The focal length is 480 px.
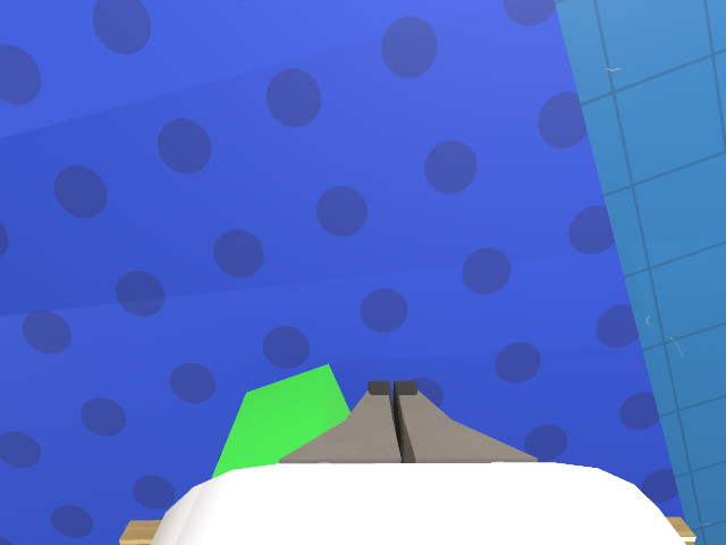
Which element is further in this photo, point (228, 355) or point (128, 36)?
point (228, 355)

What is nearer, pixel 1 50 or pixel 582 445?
pixel 1 50

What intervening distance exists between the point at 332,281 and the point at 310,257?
0.041 feet

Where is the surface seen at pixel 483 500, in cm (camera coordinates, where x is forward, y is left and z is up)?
(7.8, -2.0, -3.7)

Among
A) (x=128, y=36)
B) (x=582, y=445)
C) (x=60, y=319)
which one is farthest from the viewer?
(x=582, y=445)

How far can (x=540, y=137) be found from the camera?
0.551ft

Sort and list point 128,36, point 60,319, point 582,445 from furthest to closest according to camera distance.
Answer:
1. point 582,445
2. point 60,319
3. point 128,36

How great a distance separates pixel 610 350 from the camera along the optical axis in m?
0.193

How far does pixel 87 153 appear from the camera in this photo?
16.8 centimetres

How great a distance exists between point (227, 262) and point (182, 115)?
0.054 meters

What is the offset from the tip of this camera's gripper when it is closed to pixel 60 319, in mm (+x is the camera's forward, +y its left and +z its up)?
(36, 127, 23)

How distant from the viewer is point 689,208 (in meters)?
0.179

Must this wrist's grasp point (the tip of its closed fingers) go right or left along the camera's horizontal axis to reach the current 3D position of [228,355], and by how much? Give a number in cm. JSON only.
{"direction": "left", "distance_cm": 6.3}

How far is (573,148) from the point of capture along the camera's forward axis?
0.555 feet

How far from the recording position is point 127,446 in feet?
0.673

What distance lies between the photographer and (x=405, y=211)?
17.5cm

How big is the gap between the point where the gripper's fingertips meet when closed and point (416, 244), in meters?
0.060

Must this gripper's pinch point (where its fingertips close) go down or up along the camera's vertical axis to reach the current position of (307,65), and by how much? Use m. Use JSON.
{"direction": "up", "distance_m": 0.111}

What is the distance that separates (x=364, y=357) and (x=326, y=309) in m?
0.026

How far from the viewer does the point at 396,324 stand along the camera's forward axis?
7.44 inches

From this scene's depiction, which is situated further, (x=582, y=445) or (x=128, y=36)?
(x=582, y=445)

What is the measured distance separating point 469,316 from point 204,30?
0.138 metres

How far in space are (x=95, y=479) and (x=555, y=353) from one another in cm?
20.4

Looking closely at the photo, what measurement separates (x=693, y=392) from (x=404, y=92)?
172 millimetres

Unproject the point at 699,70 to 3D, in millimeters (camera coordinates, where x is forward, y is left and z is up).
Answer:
(164, -115, 69)

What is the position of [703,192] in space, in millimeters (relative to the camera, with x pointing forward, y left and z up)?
(177, -125, 29)

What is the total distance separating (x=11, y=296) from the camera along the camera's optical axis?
18.4 centimetres
